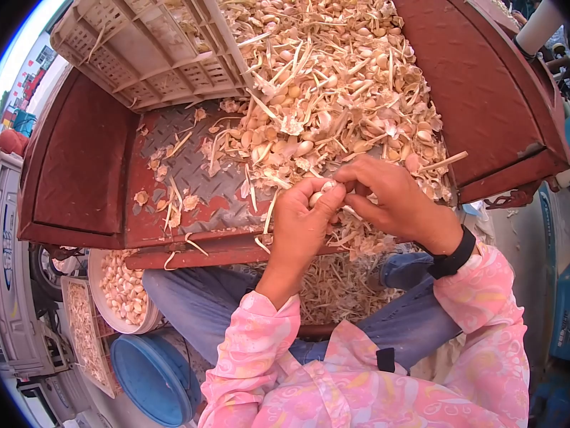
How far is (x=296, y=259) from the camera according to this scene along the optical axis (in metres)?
0.214

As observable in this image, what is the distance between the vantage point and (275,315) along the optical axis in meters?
0.220

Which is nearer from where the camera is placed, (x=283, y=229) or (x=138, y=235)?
(x=283, y=229)

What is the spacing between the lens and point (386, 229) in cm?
21.2

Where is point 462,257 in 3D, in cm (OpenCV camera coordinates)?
(19.5, 4.7, 17.9)

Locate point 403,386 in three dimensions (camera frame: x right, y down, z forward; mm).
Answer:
(132, 197, 163)

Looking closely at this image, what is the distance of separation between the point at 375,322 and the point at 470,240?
0.775 ft

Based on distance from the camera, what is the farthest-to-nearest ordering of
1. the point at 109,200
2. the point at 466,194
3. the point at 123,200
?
the point at 123,200 → the point at 109,200 → the point at 466,194

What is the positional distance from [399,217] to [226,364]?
267mm

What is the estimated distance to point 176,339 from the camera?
1.636ft

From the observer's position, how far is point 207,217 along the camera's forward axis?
328mm

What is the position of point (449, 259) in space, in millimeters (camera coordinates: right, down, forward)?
(181, 50, 188)

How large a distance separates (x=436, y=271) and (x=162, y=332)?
670 mm

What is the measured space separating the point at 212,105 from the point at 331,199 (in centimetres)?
31.1

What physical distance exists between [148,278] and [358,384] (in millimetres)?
396

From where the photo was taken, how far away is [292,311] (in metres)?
0.236

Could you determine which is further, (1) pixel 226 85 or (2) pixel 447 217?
(1) pixel 226 85

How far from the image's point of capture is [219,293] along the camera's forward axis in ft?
1.374

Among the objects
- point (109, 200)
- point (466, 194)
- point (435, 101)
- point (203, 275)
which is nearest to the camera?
point (466, 194)

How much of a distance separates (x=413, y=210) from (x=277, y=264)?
0.148m

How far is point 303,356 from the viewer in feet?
1.037

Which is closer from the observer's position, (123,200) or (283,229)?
(283,229)

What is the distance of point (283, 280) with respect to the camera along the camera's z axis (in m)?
0.216
